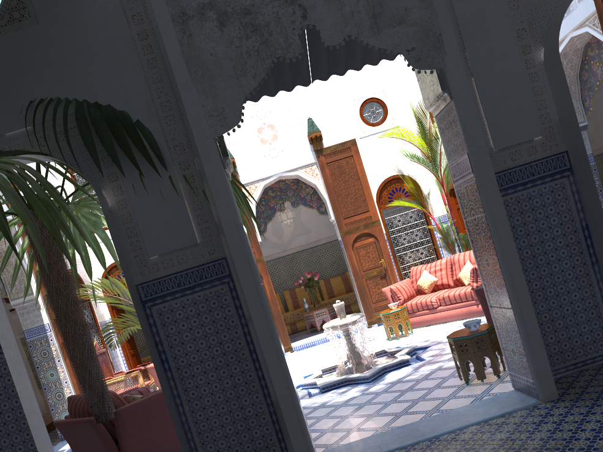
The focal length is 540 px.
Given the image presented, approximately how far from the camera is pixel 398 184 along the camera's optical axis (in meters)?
7.52

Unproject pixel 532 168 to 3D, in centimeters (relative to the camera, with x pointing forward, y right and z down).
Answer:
(282, 118, -29)

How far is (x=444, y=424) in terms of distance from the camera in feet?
8.17

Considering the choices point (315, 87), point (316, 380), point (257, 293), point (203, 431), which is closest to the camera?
point (257, 293)

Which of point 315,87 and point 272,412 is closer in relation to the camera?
point 272,412

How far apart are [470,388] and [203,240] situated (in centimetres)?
189

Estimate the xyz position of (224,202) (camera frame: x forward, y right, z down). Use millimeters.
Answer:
(2443, -344, -102)

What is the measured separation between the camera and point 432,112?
9.19 ft

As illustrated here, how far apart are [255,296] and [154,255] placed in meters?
0.62

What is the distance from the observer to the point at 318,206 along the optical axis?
7.71m

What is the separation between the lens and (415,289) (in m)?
6.52

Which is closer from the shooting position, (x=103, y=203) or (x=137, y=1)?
(x=103, y=203)

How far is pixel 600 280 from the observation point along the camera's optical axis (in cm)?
277

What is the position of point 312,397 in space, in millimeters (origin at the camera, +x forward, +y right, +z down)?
(4269, 89, 1407)

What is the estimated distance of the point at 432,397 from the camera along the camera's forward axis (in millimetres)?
3282

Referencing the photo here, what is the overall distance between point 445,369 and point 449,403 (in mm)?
863

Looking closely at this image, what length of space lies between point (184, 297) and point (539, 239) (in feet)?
6.02

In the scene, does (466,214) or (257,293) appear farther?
(466,214)

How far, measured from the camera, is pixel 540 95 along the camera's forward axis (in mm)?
2858

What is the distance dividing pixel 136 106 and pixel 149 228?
1.95ft

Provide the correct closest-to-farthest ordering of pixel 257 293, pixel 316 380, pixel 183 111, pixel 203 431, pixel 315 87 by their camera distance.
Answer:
pixel 257 293, pixel 203 431, pixel 183 111, pixel 316 380, pixel 315 87

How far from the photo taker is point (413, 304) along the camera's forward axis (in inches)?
241

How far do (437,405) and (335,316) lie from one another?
5.07 metres
